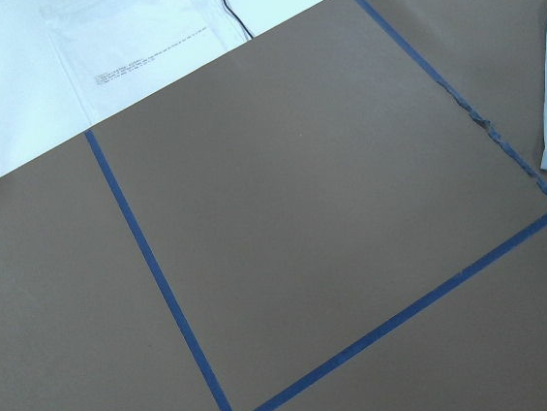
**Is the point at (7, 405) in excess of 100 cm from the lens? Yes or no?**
no

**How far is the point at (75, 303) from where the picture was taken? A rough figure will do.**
about 49 cm

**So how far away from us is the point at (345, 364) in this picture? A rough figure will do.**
about 43 cm

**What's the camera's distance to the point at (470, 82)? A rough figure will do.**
about 54 cm

